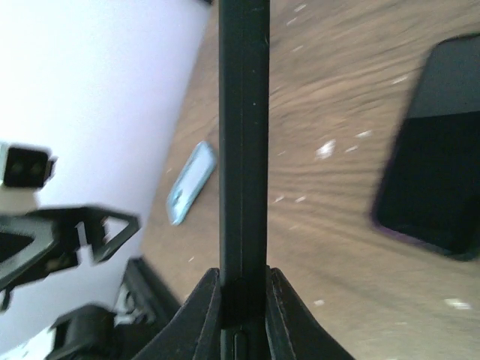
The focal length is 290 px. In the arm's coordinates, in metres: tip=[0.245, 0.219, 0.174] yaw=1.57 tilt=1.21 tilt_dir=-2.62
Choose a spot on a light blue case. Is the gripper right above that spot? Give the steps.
Light blue case: pixel (199, 168)
Going straight down, the gripper lands at: (454, 313)
Offset right in the picture ≈ -0.327 m
Offset up in the picture ≈ 0.261 m
Picture right, in the arm's axes = (cos(yaw), sin(yaw)) = (cos(1.57), sin(1.57)) = (0.001, 1.000)
Picture up, in the arm's axes = (-sin(yaw), cos(yaw)) = (-1.000, 0.001)
Move = offset right × picture right + offset up × picture up = -0.327 × (0.001, 1.000) + 0.261 × (-1.000, 0.001) = (-0.261, -0.327) m
New position = tip + move = (0.245, 0.219) + (-0.261, -0.327) = (-0.016, -0.108) m
Length of the move = √((-0.261)² + (-0.327)²) = 0.418 m
Lined up (within 0.02 m)? 0.418 ≥ 0.02, so no
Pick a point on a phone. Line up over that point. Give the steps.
Phone: pixel (427, 199)
Going straight down, the gripper lands at: (454, 313)
Offset right in the picture ≈ 0.012 m, ignoring height (the point only appears left of the landing spot because of the viewpoint)
Offset up in the picture ≈ 0.069 m
Picture right, in the arm's axes = (cos(yaw), sin(yaw)) = (cos(1.57), sin(1.57)) = (0.001, 1.000)
Picture up, in the arm's axes = (-sin(yaw), cos(yaw)) = (-1.000, 0.001)
Move = offset right × picture right + offset up × picture up = 0.012 × (0.001, 1.000) + 0.069 × (-1.000, 0.001) = (-0.069, 0.012) m
New position = tip + move = (0.245, 0.219) + (-0.069, 0.012) = (0.176, 0.231) m
Length of the move = √((-0.069)² + 0.012²) = 0.070 m
Lined up already (within 0.02 m)? 0.070 ≥ 0.02, so no
